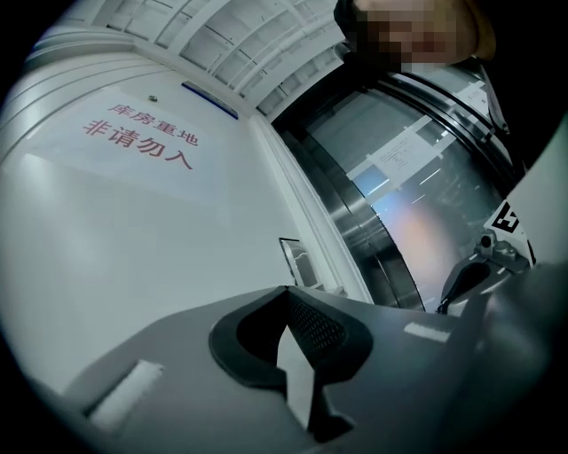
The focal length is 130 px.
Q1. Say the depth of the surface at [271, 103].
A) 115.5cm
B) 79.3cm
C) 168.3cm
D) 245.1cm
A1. A

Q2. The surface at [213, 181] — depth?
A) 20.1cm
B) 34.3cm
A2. A

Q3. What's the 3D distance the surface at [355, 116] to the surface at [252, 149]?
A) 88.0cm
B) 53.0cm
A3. A

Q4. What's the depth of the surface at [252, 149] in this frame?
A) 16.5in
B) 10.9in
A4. A

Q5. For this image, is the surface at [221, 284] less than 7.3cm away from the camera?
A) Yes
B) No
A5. B

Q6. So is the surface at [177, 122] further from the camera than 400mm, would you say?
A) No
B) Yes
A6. A

